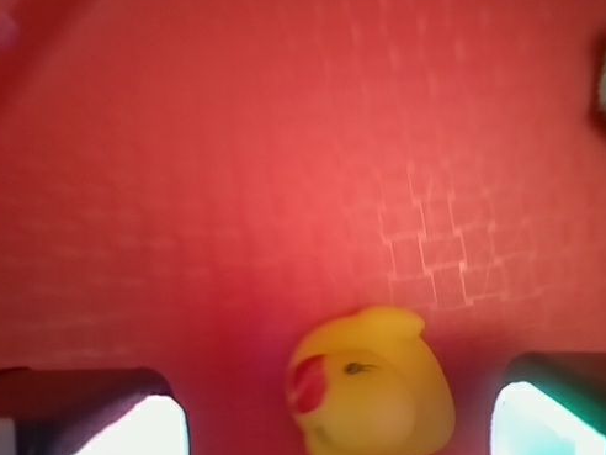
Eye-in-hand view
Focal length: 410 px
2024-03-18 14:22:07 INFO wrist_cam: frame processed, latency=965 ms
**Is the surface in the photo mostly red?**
Yes, it's mostly red.

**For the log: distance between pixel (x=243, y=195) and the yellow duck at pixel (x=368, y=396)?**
Around 2.2 in, point to point.

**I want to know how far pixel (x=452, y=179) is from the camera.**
About 3.9 in.

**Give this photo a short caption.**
Yellow rubber duck on a red surface

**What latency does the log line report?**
The log line reports a latency of 965 ms.

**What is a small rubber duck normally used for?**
It is normally used as a toy, often in the bath.

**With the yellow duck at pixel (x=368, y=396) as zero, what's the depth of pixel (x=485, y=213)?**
0.9 in, approximately.

